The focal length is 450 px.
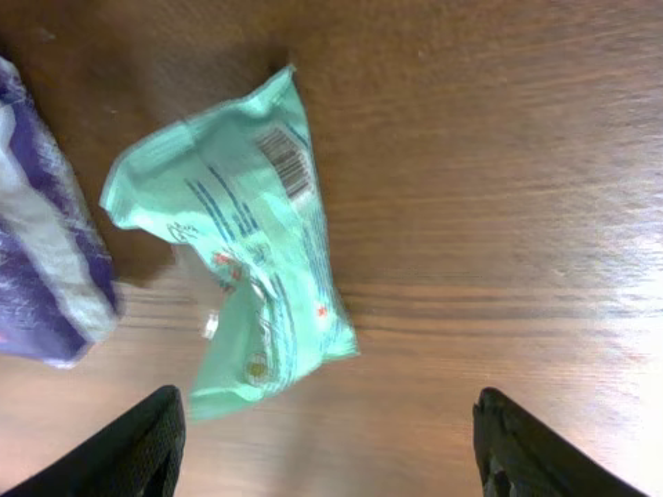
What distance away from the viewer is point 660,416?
194mm

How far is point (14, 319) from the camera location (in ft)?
0.609

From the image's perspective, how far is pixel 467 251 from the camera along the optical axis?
0.569 ft

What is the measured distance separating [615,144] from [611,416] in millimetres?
131

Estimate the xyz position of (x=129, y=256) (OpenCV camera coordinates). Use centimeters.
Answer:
(-10.3, 0.4, 22.6)

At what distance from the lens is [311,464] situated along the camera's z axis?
29.7 centimetres

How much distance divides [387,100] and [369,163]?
0.079 ft

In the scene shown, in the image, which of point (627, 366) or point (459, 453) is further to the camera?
point (459, 453)

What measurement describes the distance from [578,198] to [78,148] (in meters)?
0.201

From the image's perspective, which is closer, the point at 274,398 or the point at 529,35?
the point at 529,35

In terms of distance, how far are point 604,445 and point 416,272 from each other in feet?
0.428

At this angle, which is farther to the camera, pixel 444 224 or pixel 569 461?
pixel 444 224

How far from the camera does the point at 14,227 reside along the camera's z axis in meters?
0.175

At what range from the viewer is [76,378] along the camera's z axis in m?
0.316

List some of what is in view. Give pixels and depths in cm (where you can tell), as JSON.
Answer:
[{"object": "mint-green sachet", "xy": [239, 256]}, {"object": "wooden table", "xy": [579, 207], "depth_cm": 15.2}]

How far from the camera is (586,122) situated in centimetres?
13.7

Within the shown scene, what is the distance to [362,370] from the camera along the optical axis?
0.229 m

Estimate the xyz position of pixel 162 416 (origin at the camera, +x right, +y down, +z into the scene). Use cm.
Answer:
(-3.1, 3.1, 8.3)
